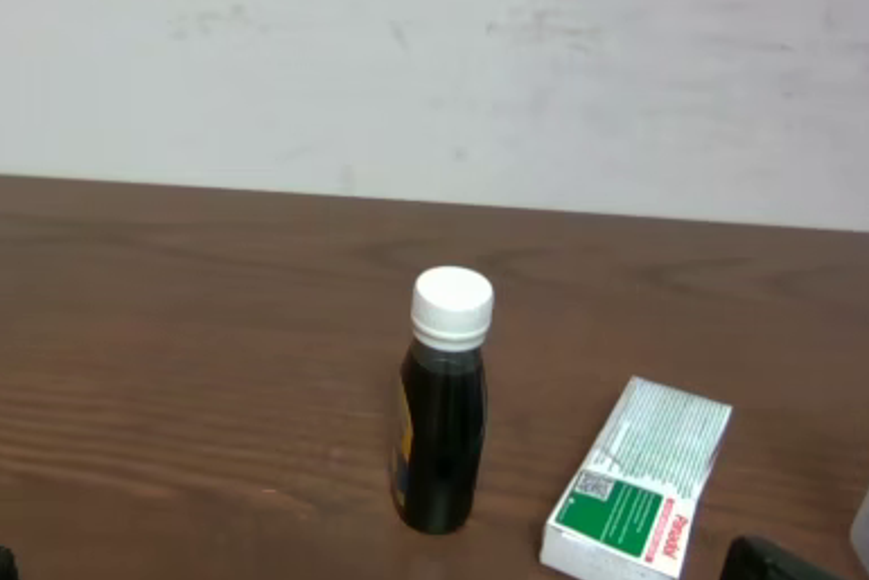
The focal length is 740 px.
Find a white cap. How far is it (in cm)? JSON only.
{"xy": [450, 292], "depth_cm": 26.7}
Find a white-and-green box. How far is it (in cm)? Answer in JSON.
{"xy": [621, 522], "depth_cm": 28.7}
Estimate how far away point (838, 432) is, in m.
0.379
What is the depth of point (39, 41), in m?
0.574
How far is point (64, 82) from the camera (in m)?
0.590
